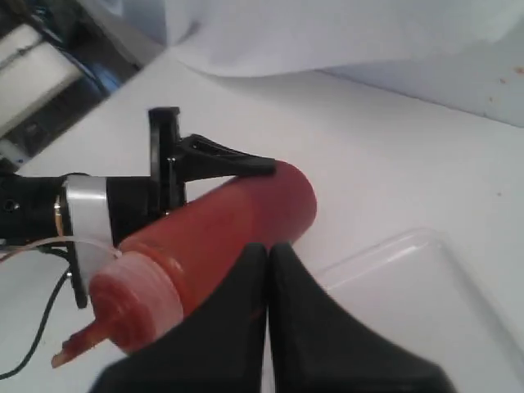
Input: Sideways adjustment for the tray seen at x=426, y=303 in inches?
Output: That's 5.6 inches right.
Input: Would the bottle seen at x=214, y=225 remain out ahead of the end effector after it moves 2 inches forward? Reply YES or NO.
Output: YES
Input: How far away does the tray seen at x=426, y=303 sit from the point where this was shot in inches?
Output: Somewhere near 13.9 inches.
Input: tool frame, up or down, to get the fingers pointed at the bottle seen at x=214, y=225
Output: Move the gripper down.
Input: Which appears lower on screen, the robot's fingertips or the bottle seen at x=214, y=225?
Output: In the image, the robot's fingertips appear lower than the bottle seen at x=214, y=225.
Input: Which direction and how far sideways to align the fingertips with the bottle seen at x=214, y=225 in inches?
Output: It comes to 1.1 inches left.
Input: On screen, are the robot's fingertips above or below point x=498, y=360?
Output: In the picture, the robot's fingertips are above point x=498, y=360.
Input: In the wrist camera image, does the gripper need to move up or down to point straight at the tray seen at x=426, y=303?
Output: I'd say down.
